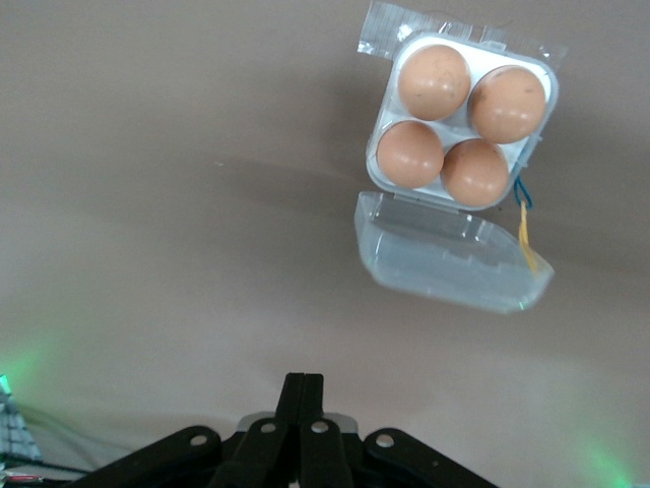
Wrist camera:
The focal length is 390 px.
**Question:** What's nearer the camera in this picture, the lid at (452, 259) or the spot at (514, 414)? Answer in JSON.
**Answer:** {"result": "lid at (452, 259)"}

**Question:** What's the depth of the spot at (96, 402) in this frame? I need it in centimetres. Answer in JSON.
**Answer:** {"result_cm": 49.6}

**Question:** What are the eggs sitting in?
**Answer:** The eggs are in an open plastic carton.

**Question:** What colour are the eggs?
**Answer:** The eggs are light brown.

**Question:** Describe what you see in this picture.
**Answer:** An open clear plastic carton holding four brown eggs sits on a plain greyish-beige surface, with a black robot gripper at the bottom of the view.

